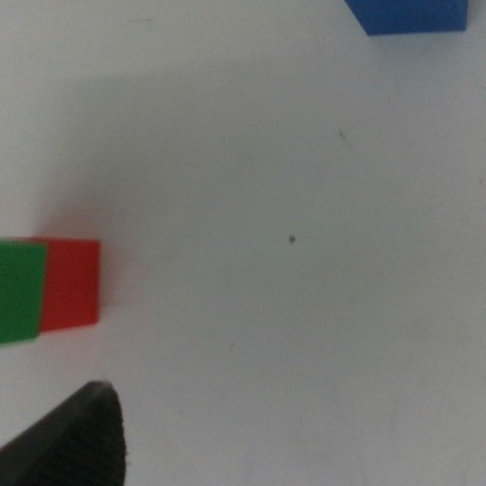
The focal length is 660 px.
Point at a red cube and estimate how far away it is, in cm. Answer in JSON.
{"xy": [73, 254], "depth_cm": 35.4}
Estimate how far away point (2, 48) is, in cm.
40.4
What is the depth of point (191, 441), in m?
0.37
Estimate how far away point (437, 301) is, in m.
0.32
